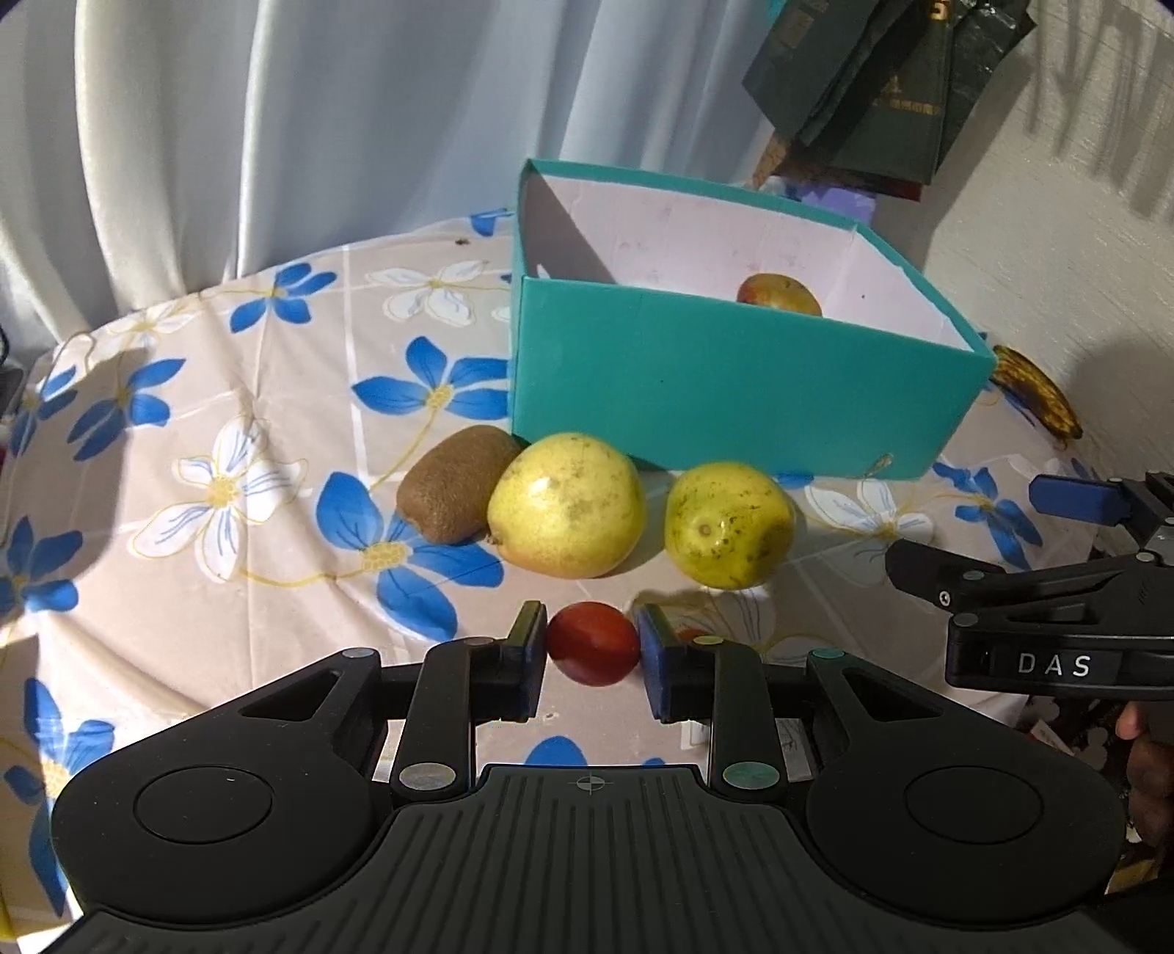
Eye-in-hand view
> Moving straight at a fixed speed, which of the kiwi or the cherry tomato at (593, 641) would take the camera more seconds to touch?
the kiwi
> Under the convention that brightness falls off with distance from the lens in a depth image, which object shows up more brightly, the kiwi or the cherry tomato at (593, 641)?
the cherry tomato
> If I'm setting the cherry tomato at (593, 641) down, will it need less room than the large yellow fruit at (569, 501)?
yes
